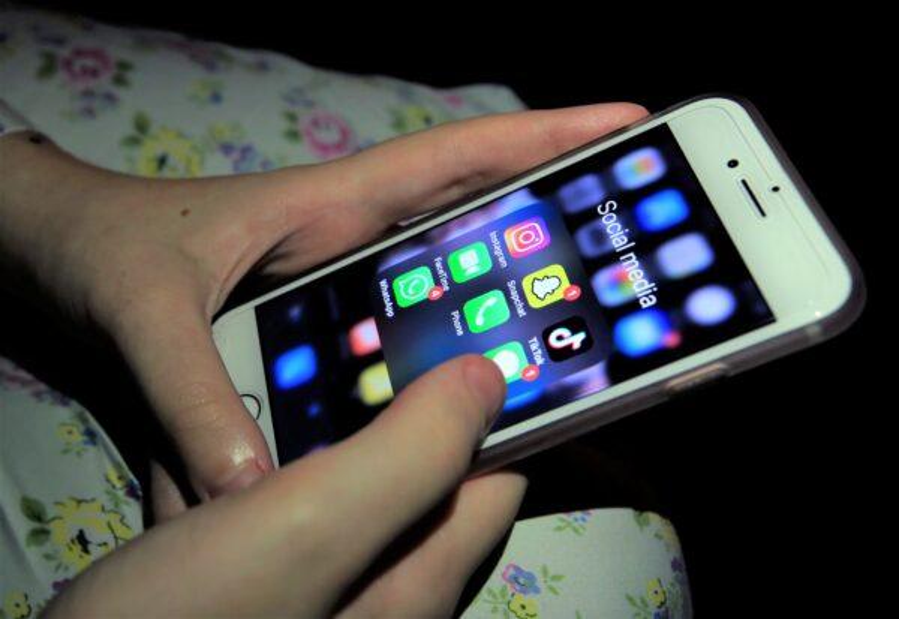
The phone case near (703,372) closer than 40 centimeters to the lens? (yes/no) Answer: yes
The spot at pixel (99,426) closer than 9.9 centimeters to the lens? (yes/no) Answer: no
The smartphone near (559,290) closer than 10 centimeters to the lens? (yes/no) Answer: no
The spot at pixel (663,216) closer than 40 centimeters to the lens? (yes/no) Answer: yes
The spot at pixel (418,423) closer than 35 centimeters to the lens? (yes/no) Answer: yes
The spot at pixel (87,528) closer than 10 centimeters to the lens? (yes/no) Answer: no
